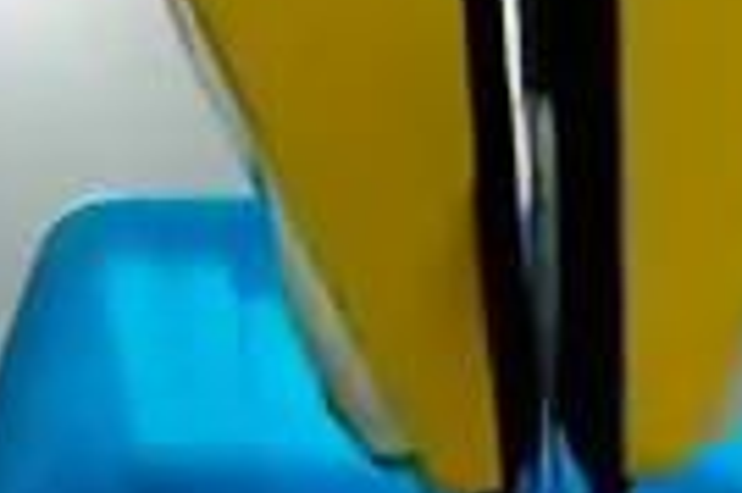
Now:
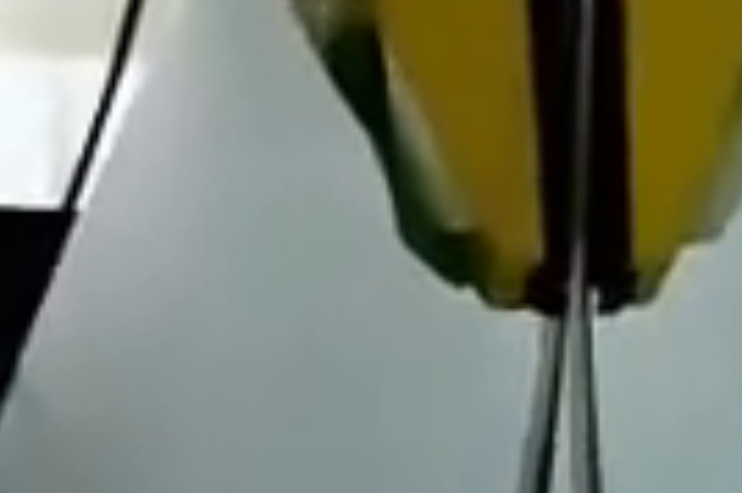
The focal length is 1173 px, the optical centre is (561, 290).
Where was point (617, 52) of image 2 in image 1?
moved
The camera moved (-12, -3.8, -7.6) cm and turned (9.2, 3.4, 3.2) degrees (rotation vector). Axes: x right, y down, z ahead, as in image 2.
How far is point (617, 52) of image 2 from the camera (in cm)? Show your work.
In image 1: it moved, so can't triangulate
Depth by eye: about 9.2 cm
